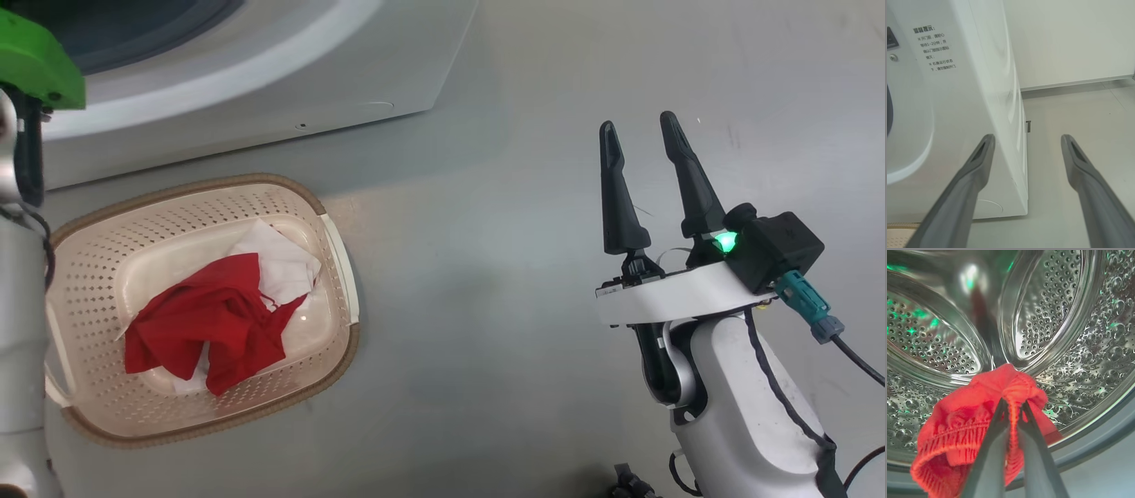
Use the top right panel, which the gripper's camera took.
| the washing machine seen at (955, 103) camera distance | 20.3 centimetres |
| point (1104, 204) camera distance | 5.9 centimetres |
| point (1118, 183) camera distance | 43.6 centimetres |
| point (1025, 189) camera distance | 41.4 centimetres |
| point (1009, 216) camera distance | 39.5 centimetres |
